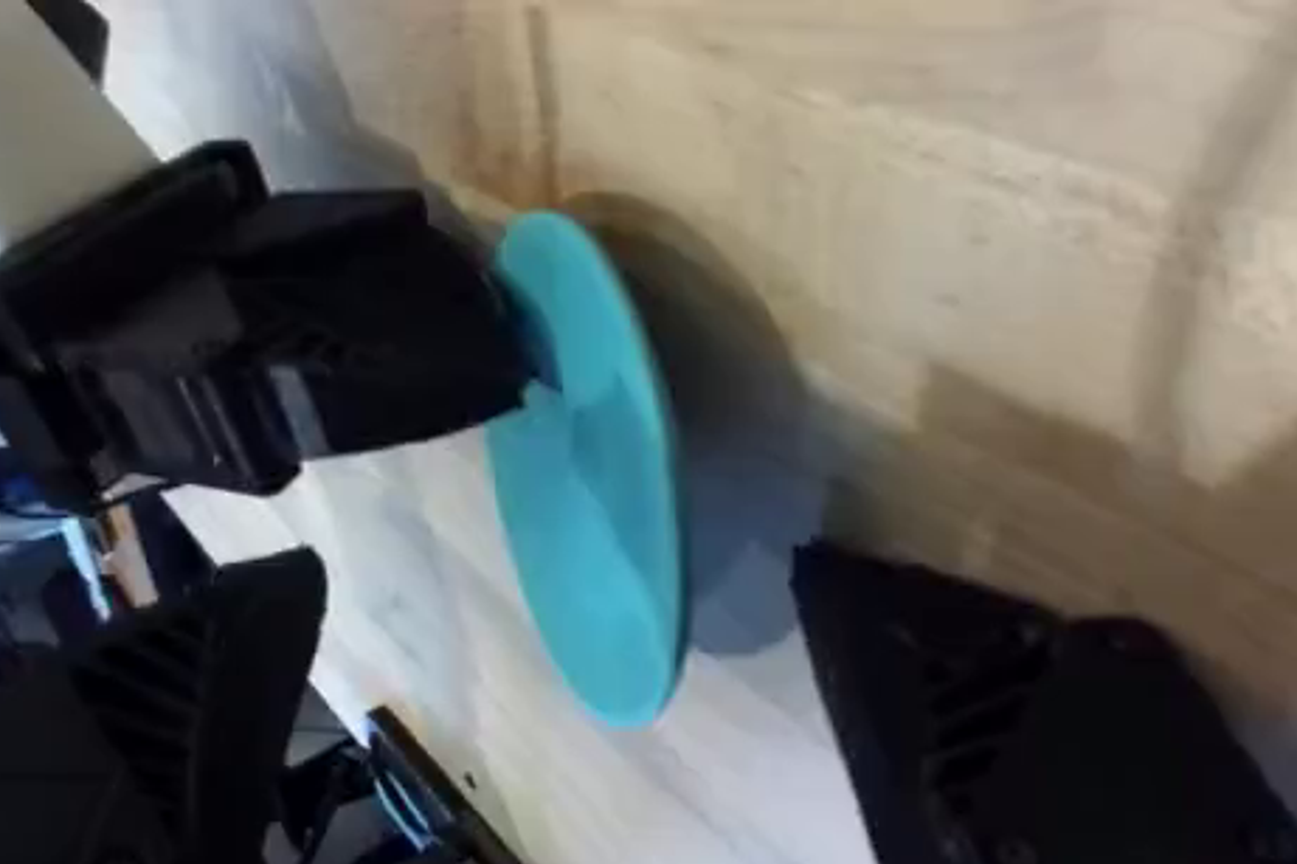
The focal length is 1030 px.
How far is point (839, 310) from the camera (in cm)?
17.9
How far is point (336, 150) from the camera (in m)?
0.311
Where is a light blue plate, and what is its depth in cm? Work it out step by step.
Location: (586, 446)
Edge pixels: (558, 214), (609, 721)
Size in pixels = √((609 - 558)² + (721 - 214)²) = 510 px
Real size ≈ 11.0 cm
Depth = focal length · real size / size in pixels = 1030 · 11.0 / 510 = 22.2 cm
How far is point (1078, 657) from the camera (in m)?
0.162
